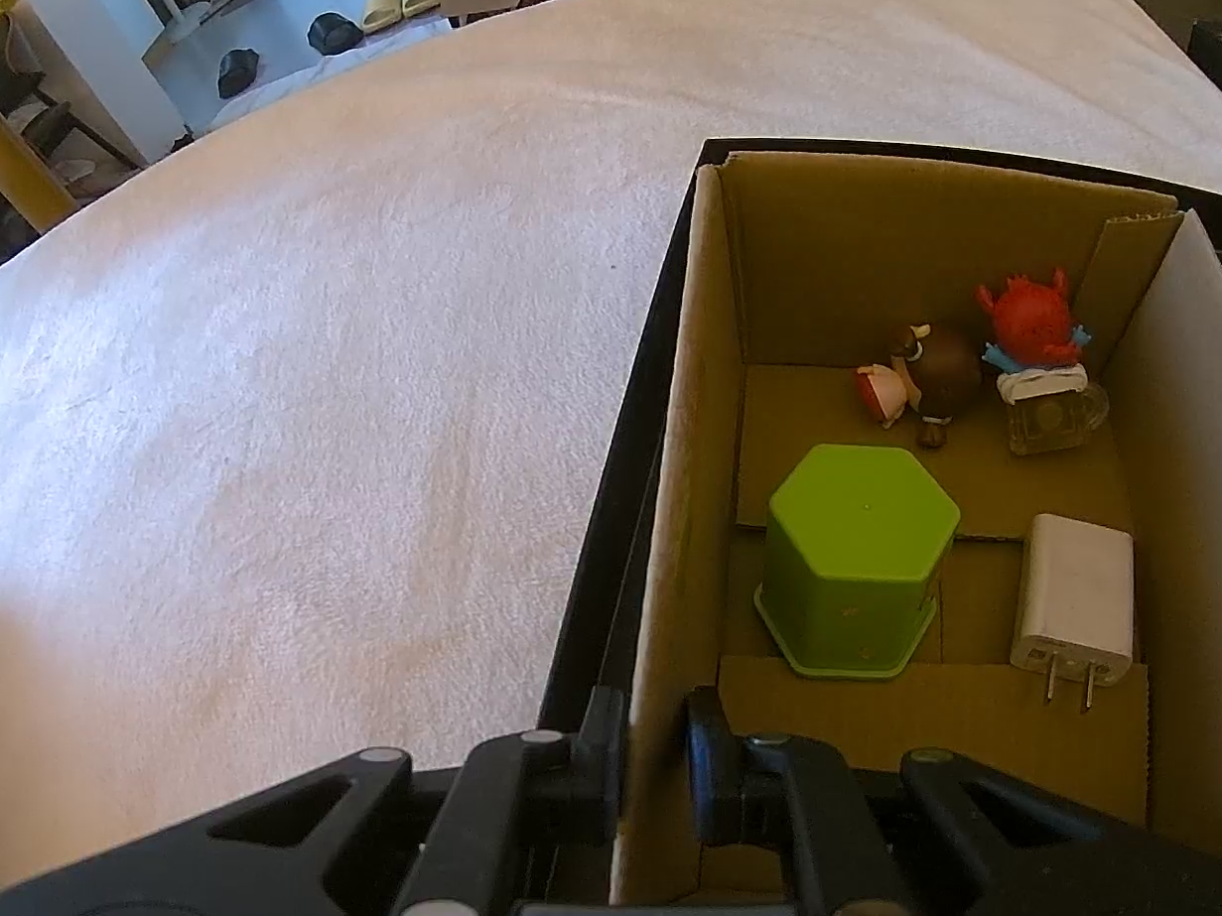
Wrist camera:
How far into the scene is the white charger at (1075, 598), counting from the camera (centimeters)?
17 centimeters
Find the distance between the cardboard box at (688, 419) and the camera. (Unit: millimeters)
145 millimeters
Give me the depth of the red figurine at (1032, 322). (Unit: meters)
0.18 meters
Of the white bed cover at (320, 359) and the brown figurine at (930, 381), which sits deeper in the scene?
The white bed cover
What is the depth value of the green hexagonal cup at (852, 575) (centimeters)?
16 centimeters
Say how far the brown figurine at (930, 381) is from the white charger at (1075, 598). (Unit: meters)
0.07 meters
